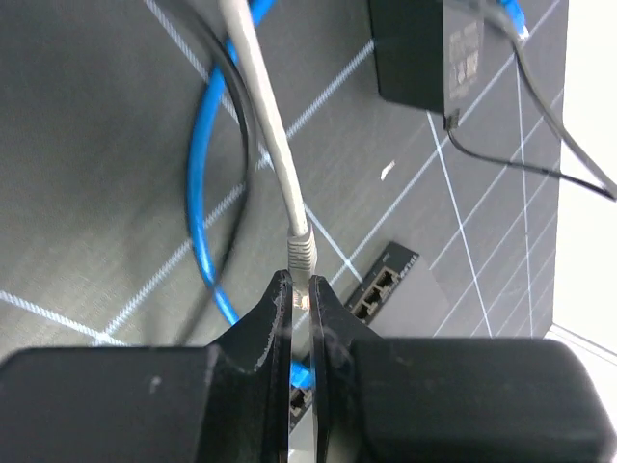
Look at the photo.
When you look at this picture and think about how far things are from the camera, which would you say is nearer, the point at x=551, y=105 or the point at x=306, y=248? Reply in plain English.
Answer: Between the point at x=551, y=105 and the point at x=306, y=248, the one closer to the camera is the point at x=306, y=248.
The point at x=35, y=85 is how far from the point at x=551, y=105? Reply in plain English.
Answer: A string stretched from the point at x=551, y=105 to the point at x=35, y=85 would measure 42.9 centimetres.
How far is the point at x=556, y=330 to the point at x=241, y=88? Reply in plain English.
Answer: distance from the point at x=556, y=330 to the point at x=241, y=88 is roughly 99.5 centimetres
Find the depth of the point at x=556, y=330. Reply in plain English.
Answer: The z-distance from the camera to the point at x=556, y=330 is 88.6 centimetres.
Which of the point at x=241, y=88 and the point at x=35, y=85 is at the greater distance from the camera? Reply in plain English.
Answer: Of the two, the point at x=241, y=88 and the point at x=35, y=85, the farther is the point at x=241, y=88.
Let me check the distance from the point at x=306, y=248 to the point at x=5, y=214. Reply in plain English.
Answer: The actual distance between the point at x=306, y=248 and the point at x=5, y=214 is close to 10.1 centimetres.
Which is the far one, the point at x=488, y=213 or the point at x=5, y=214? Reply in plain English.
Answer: Between the point at x=5, y=214 and the point at x=488, y=213, the one that lies farther from the camera is the point at x=488, y=213.
